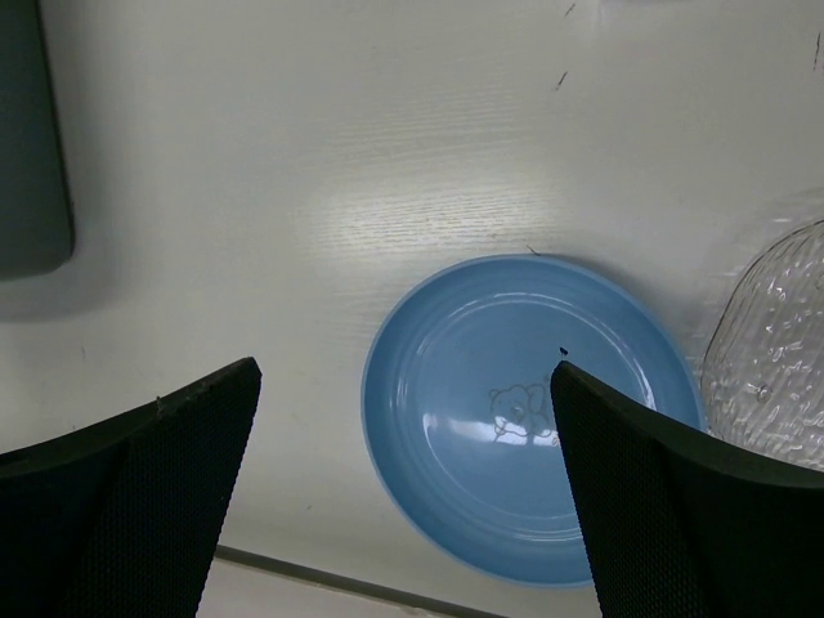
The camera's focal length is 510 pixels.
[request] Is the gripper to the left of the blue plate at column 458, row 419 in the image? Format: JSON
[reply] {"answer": true}
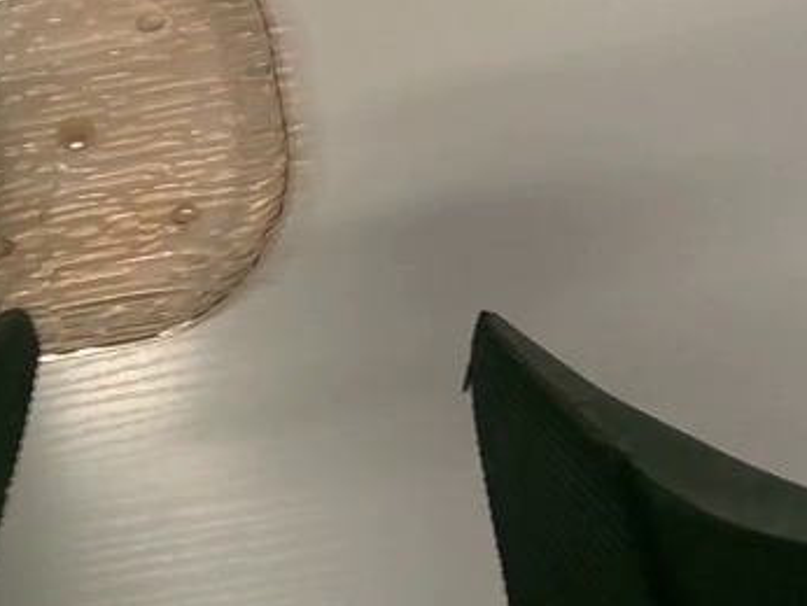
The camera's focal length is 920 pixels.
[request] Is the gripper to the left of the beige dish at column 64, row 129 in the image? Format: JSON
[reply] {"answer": false}
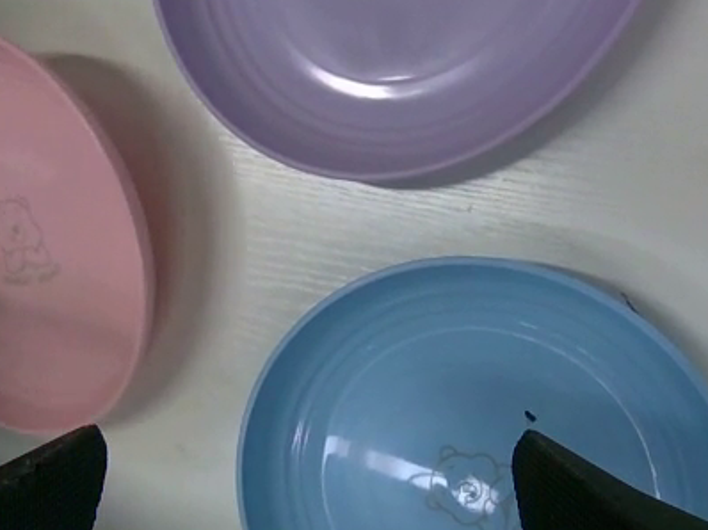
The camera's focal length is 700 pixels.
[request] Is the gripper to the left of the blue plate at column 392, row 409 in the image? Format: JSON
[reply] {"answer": true}
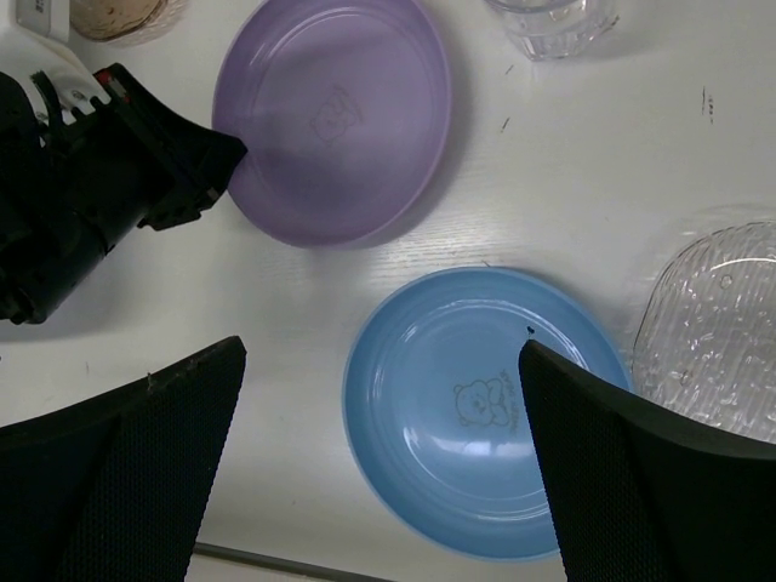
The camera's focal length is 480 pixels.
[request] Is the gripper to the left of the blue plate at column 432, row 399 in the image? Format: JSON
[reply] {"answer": true}
